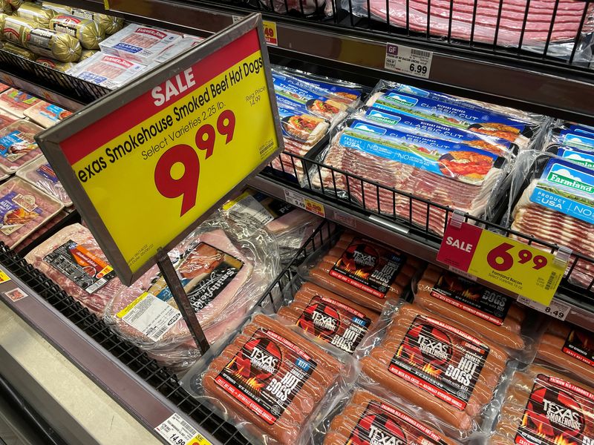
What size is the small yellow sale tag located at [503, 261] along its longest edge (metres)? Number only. 0.159
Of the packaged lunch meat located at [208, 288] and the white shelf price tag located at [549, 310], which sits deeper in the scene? packaged lunch meat
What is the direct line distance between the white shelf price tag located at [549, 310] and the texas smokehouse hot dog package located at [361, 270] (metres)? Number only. 0.326
